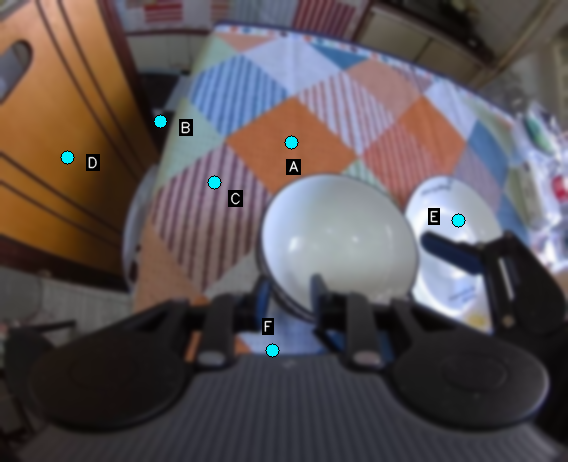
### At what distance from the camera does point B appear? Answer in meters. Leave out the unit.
1.159

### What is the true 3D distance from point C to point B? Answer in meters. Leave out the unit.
1.131

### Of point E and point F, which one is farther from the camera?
point E

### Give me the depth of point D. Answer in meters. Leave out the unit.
0.289

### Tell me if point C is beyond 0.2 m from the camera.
yes

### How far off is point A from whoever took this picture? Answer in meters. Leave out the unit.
0.323

